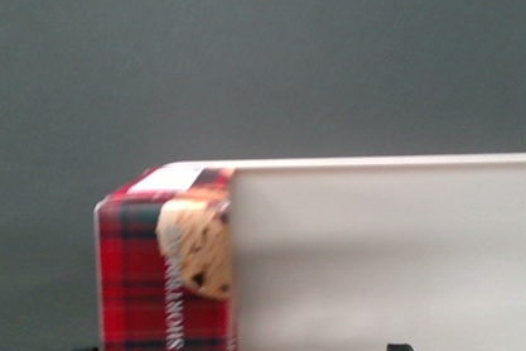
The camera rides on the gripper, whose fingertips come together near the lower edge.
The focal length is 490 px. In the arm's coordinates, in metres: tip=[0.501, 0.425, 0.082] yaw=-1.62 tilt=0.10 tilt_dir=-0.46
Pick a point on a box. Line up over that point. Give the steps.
Box: pixel (164, 347)
Where the gripper would land: (239, 347)
Error right in the picture ≈ -0.019 m
Error up in the picture ≈ 0.012 m
Picture right, in the arm's axes = (cos(yaw), sin(yaw)) = (cos(-1.62), sin(-1.62)) = (-0.049, -0.999)
Picture up, in the arm's axes = (-sin(yaw), cos(yaw)) = (0.999, -0.049)
Move = error right × picture right + error up × picture up = -0.019 × (-0.049, -0.999) + 0.012 × (0.999, -0.049) = (0.013, 0.018) m
Goal = tip + move = (0.501, 0.425) + (0.013, 0.018) = (0.514, 0.443) m
Distance to move = √(0.013² + 0.018²) = 0.022 m
Lined up already (within 0.02 m)? 0.022 ≥ 0.02, so no
